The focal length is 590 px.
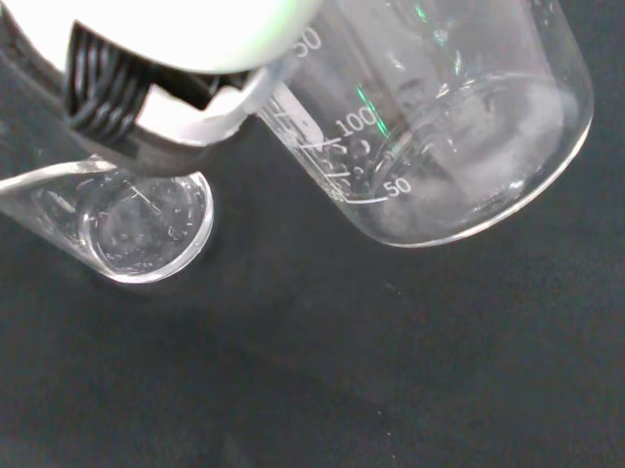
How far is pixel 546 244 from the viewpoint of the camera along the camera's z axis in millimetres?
241

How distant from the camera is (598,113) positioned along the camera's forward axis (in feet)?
0.856

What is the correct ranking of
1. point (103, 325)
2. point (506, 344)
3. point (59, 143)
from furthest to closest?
point (59, 143), point (103, 325), point (506, 344)

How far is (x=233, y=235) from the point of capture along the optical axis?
0.269 meters

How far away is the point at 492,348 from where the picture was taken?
0.228m

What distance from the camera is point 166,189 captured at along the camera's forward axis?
0.277 m

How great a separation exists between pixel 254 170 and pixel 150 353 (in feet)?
0.310

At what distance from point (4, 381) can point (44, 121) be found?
132 millimetres

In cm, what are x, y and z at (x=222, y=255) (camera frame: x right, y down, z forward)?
(-4.2, 0.9, 26.6)

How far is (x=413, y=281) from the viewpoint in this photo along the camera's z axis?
245mm

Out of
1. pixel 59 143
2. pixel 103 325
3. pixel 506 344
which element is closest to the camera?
pixel 506 344

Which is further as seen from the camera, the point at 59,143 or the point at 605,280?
the point at 59,143

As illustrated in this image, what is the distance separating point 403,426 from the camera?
22.3 centimetres

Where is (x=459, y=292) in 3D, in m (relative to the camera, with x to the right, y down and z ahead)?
(0.058, 0.023, 0.239)

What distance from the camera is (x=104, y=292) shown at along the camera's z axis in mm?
269

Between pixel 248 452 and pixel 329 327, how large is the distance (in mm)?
57

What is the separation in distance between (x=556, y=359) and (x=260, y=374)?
113mm

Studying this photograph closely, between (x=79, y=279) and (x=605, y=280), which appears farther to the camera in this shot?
(x=79, y=279)

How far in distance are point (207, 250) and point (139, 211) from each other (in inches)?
1.48

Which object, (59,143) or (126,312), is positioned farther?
(59,143)

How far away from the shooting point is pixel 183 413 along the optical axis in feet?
0.787

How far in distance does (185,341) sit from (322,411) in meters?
0.066

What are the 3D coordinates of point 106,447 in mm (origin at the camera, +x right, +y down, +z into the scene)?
(-83, 85, 240)
